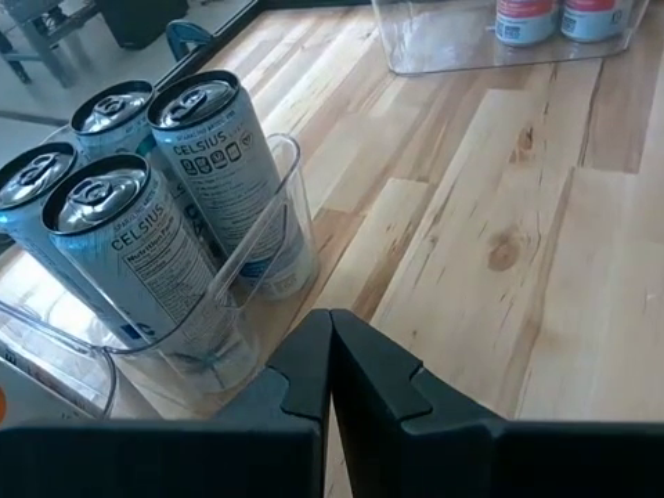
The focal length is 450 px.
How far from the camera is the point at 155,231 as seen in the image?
19.8cm

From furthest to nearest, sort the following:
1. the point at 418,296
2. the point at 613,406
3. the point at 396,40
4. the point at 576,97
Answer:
the point at 396,40
the point at 576,97
the point at 418,296
the point at 613,406

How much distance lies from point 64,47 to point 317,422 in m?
4.091

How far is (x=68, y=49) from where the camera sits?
10.748 ft

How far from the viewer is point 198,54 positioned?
0.642 metres

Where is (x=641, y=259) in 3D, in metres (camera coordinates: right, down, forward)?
(0.194, 0.007, 0.298)

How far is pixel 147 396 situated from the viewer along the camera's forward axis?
0.303m

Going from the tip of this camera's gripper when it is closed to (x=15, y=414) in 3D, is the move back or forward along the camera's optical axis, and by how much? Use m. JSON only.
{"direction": "forward", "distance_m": 0.046}

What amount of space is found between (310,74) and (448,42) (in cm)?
16.4

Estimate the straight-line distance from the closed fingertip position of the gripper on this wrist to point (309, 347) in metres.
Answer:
0.029

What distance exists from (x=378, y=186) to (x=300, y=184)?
71 millimetres

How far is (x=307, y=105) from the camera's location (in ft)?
1.668

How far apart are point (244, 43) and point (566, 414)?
0.631 metres

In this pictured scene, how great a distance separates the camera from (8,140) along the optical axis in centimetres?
275.7

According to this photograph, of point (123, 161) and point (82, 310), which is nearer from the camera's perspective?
point (123, 161)

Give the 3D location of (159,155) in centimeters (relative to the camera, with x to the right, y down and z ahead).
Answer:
(-10.0, -5.4, 25.1)

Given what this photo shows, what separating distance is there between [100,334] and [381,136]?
31.0 cm

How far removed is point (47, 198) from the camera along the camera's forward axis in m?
0.202

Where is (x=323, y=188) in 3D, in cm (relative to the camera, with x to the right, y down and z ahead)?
(-0.9, -5.4, 40.8)

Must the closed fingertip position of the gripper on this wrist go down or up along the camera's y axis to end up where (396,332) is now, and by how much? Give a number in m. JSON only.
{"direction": "down", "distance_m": 0.035}

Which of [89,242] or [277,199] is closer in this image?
[89,242]

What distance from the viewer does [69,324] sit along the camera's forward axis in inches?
14.30

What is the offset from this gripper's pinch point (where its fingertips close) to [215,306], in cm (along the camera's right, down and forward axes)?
(-6.2, 1.0, 12.0)

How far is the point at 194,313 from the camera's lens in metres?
0.216

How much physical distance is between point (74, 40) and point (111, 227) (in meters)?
4.098

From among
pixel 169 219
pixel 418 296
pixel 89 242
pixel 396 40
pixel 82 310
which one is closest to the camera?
pixel 89 242

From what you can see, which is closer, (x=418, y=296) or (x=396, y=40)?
(x=418, y=296)
